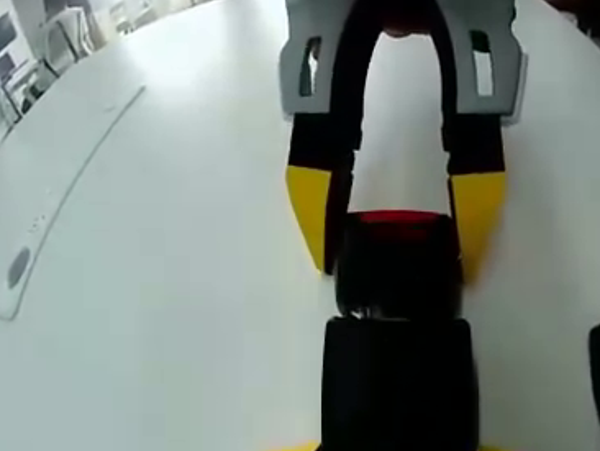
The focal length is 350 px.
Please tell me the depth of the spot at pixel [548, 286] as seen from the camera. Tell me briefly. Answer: The range from the camera to the spot at pixel [548, 286] is 12.6 cm.
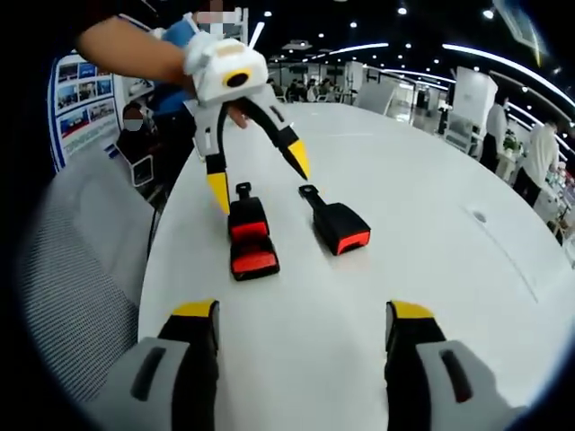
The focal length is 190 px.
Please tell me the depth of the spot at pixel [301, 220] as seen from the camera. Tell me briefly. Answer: The range from the camera to the spot at pixel [301, 220] is 27.0 cm.
